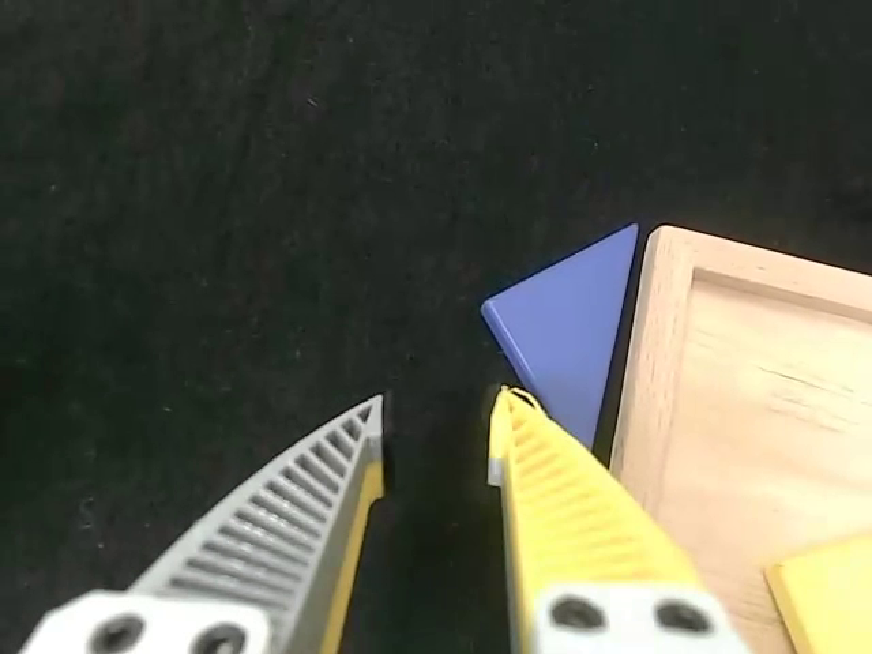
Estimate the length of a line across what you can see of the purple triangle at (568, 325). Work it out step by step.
Physical size ≈ 3.5 cm
Edge pixels: (481, 307), (617, 336)
Size in pixels = √((617 − 481)² + (336 − 307)²) = 139 px
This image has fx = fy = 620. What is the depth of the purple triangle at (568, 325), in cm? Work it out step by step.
Depth = focal length × physical size ÷ size in pixels = 620 × 3.5 ÷ 139 = 15.6 cm
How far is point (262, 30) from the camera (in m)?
0.174
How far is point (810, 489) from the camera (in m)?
0.157
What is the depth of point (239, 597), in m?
0.079
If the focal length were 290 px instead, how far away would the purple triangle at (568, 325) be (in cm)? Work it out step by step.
Depth = focal length × physical size ÷ size in pixels = 290 × 3.5 ÷ 139 = 7.3 cm
